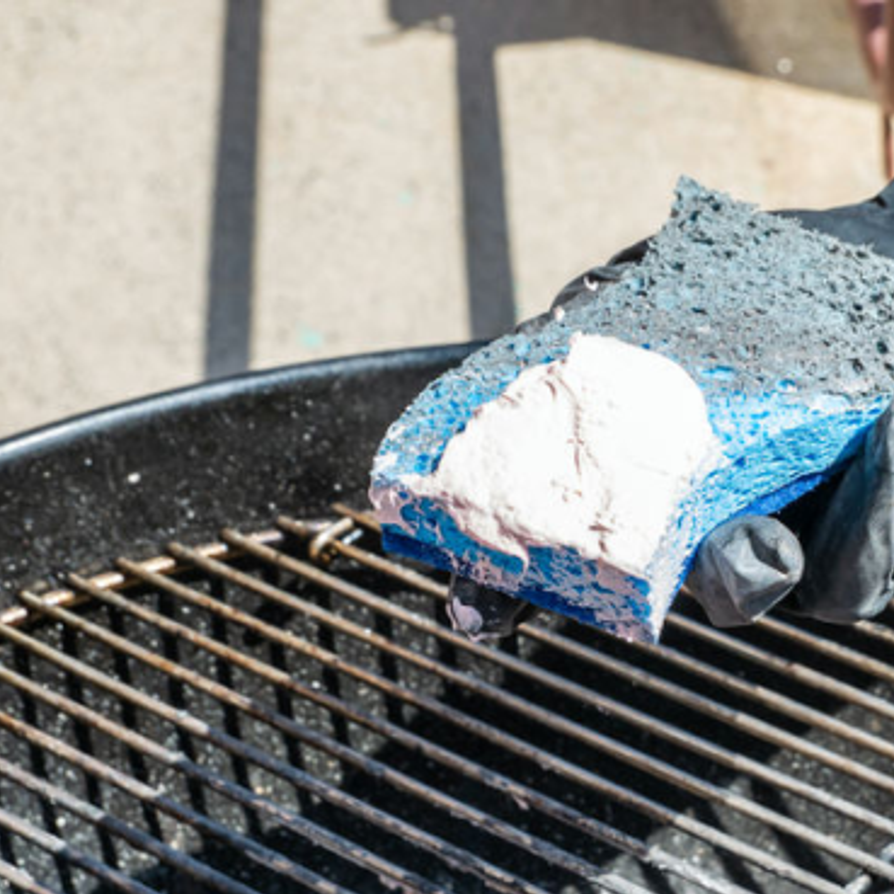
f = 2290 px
Prompt: what is distance between the white cleaning paste seen at (580,456) and the grate bar seen at (885,783)
Response: I get 0.159 meters.

Prompt: Please work out how wide the white cleaning paste is.
Response: It measures about 0.081 meters.

Prompt: What's the distance to the blue sponge from the camera position?
Response: Around 0.651 meters.

